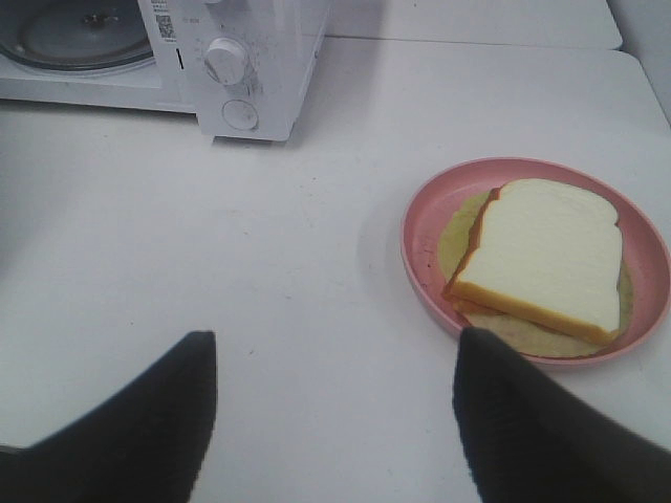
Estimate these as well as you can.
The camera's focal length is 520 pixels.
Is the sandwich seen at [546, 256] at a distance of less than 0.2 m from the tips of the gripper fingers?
no

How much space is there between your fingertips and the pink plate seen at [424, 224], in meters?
0.361 m

